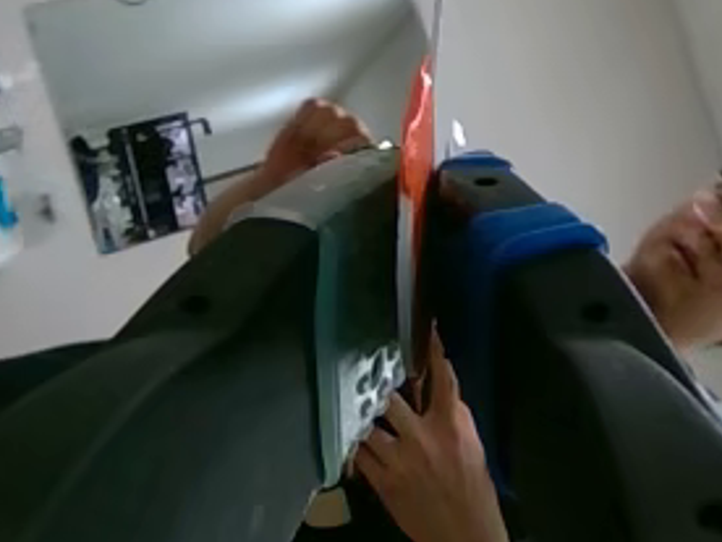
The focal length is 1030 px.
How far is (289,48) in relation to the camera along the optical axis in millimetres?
2656

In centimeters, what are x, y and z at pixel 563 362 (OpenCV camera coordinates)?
(1.7, 0.7, 8.4)

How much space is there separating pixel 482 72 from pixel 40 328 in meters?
1.159

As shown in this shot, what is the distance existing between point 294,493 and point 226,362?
2.0 centimetres

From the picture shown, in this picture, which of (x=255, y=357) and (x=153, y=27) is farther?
(x=153, y=27)

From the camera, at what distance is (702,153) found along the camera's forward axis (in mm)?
2529

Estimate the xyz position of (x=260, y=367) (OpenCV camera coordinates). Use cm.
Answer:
(-0.8, 0.8, 9.3)

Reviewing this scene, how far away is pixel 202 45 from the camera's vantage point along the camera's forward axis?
8.509 feet

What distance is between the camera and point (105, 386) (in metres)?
0.081

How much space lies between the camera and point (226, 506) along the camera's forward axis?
85 mm

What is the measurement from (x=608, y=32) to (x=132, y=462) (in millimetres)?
2565

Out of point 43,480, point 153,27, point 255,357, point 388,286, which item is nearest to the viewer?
point 43,480

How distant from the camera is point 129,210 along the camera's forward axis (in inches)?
101.25

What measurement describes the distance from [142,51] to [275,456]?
2.586 metres

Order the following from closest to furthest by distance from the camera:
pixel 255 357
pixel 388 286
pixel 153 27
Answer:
pixel 255 357 → pixel 388 286 → pixel 153 27

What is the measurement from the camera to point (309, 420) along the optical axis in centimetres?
10.4

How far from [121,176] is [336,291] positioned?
8.351 ft

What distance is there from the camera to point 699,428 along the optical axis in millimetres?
73

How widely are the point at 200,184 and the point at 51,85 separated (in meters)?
0.420

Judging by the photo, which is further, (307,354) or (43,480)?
(307,354)

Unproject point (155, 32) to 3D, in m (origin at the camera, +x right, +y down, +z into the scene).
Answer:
(-0.494, -0.581, 2.541)

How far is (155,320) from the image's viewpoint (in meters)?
0.091

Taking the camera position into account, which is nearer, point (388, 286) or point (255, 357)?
point (255, 357)
